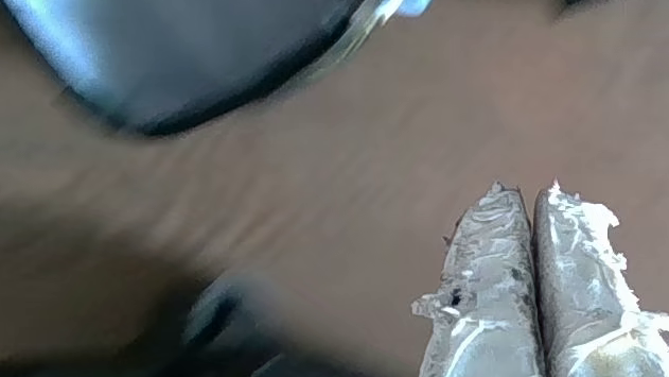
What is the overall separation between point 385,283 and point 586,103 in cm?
24.0

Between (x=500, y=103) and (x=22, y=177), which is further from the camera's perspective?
(x=22, y=177)

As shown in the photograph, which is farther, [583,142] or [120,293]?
[120,293]

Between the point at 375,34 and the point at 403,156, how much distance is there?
0.102 metres

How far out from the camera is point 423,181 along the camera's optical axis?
0.591 meters

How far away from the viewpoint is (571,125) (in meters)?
0.540

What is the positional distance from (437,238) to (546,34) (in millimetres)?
195

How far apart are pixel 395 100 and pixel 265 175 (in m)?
0.139

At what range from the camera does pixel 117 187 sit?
0.682m

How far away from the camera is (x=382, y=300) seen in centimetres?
63.1

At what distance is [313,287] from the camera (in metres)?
0.649

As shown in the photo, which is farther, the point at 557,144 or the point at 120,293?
the point at 120,293

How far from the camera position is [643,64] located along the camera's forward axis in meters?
0.511

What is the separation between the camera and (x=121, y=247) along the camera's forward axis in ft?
2.292

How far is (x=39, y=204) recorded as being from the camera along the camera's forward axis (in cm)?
71.2

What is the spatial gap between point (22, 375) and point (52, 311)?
23.1cm

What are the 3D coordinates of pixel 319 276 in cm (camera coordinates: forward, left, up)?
(64.4, 1.2, -8.2)

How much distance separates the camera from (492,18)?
540 mm

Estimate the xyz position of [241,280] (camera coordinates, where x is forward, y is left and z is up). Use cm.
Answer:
(66.9, 8.5, -8.8)

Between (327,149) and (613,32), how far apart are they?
0.257 m

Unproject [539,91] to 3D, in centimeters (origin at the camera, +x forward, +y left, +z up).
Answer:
(54.2, -16.6, 7.9)
